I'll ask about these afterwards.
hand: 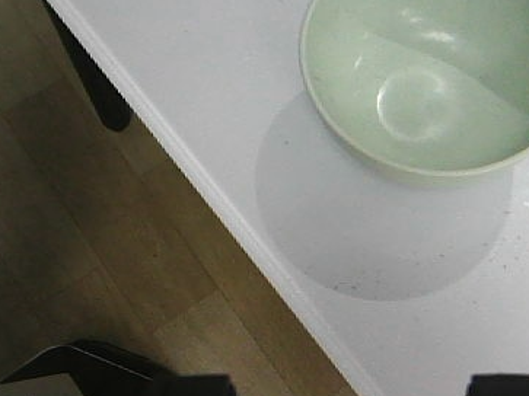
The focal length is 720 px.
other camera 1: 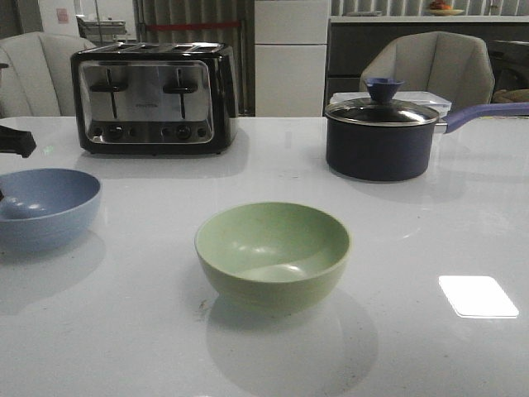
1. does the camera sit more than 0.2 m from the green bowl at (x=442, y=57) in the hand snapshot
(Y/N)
Y
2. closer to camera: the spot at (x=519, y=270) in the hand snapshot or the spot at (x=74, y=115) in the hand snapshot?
the spot at (x=519, y=270) in the hand snapshot
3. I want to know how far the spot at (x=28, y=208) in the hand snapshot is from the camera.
1.28 m
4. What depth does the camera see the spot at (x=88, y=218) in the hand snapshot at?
1.26 m
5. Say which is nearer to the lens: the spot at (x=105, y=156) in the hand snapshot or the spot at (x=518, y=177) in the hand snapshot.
the spot at (x=518, y=177) in the hand snapshot
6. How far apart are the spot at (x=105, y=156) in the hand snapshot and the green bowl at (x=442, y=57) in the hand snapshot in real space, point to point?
0.99 m
